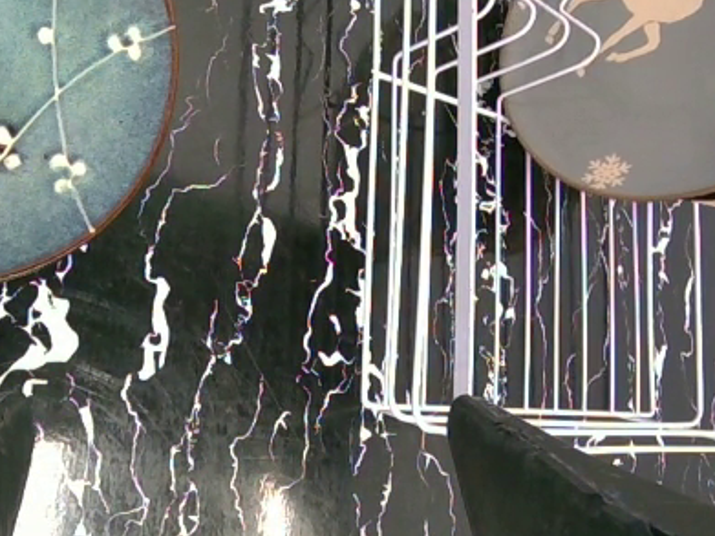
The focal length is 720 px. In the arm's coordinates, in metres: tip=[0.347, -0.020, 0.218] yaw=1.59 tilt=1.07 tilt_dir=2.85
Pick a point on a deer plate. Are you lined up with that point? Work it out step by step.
Deer plate: at (692, 39)
Going straight down, the gripper lands at: (30, 407)
Error right in the image ≈ 0.310 m
Error up in the image ≈ 0.201 m
Image right, in the arm's axes = (cos(yaw), sin(yaw)) = (cos(1.59), sin(1.59)) = (-0.019, 1.000)
Image up, in the arm's axes = (-sin(yaw), cos(yaw)) = (-1.000, -0.019)
Move = error right · image right + error up · image up = 0.310 · (-0.019, 1.000) + 0.201 · (-1.000, -0.019) = (-0.207, 0.306) m
Goal = tip + move = (0.347, -0.020) + (-0.207, 0.306) = (0.140, 0.286) m
Distance to move = √((-0.207)² + 0.306²) = 0.369 m
Lined up (within 0.02 m)? 0.369 ≥ 0.02, so no
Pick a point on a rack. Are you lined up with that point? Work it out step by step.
Rack: at (472, 240)
Going straight down, the gripper lands at: (30, 407)
Error right in the image ≈ 0.163 m
Error up in the image ≈ 0.076 m
Image right, in the arm's axes = (cos(yaw), sin(yaw)) = (cos(1.59), sin(1.59)) = (-0.019, 1.000)
Image up, in the arm's axes = (-sin(yaw), cos(yaw)) = (-1.000, -0.019)
Move = error right · image right + error up · image up = 0.163 · (-0.019, 1.000) + 0.076 · (-1.000, -0.019) = (-0.079, 0.162) m
Goal = tip + move = (0.347, -0.020) + (-0.079, 0.162) = (0.268, 0.142) m
Distance to move = √((-0.079)² + 0.162²) = 0.180 m
Lined up (within 0.02 m)? 0.180 ≥ 0.02, so no
